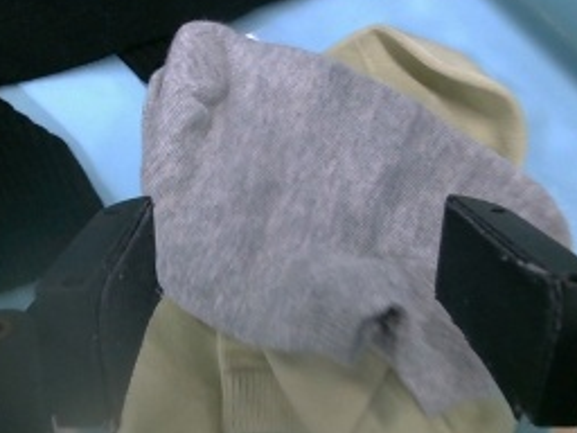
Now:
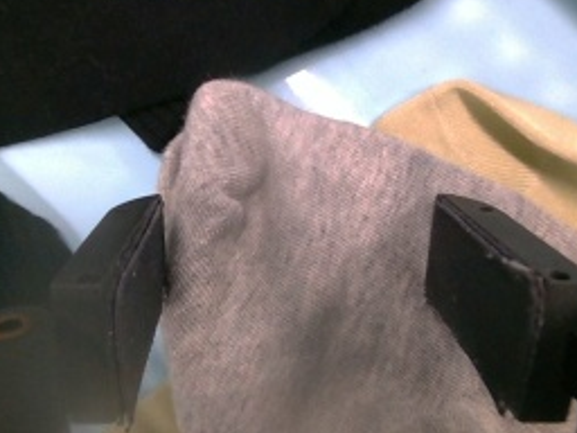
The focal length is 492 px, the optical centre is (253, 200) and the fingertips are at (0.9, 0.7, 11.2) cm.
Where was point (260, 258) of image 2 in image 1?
[220, 149]
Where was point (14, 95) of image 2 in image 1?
[37, 39]
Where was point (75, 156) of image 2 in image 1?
[83, 88]
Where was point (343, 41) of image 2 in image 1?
out of view
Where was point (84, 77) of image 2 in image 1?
[91, 24]
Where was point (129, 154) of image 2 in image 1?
[124, 85]
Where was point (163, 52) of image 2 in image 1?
[151, 3]
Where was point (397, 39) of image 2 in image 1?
out of view
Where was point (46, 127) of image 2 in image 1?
[61, 64]
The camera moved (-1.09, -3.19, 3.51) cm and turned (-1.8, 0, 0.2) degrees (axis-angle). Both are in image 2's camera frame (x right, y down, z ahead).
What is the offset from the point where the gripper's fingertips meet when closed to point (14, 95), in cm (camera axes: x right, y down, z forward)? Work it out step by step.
Match in image 1: (37, 39)
Lens distortion: small
Corrected for the turn = (37, 39) rotated by (1.8, 0, -0.2) degrees = (34, 22)
Shift in y = 22 - 95 = -73 px
Pixels from centre = 22 - 200 = -178 px
Depth = (focal length * move down - pixels from centre * move ahead) / shift = (492 * (-3.19) - (-178) * 3.51) / (-73) = (-1569.48 - (-624.78)) / (-73) = -944.7 / (-73) = 12.9 cm
Right of the camera = (x - centre x) * depth / focal length = (14 - 253) * 12.9 / 492 = -6.3 cm
Down from the camera = (y - centre y) * depth / focal length = (95 - 200) * 12.9 / 492 = -2.8 cm
Offset = (right, down, depth) - fingertips = (-6.3, -2.8, 12.9) - (0.9, 0.7, 11.2) = (-7.2, -3.5, 1.7) cm
Between the fingers? no
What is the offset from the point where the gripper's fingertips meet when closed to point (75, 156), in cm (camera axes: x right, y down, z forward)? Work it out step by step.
Match in image 1: (83, 88)
Lens distortion: small
Corrected for the turn = (83, 88) rotated by (1.8, 0, -0.2) degrees = (81, 72)
Shift in y = 72 - 156 = -84 px
Pixels from centre = 72 - 200 = -128 px
Depth = (focal length * move down - pixels from centre * move ahead) / shift = (492 * (-3.19) - (-128) * 3.51) / (-84) = (-1569.48 - (-449.28)) / (-84) = -1120.2 / (-84) = 13.3 cm
Right of the camera = (x - centre x) * depth / focal length = (75 - 253) * 13.3 / 492 = -4.8 cm
Down from the camera = (y - centre y) * depth / focal length = (156 - 200) * 13.3 / 492 = -1.2 cm
Offset = (right, down, depth) - fingertips = (-4.8, -1.2, 13.3) - (0.9, 0.7, 11.2) = (-5.7, -1.9, 2.1) cm
Between the fingers? no
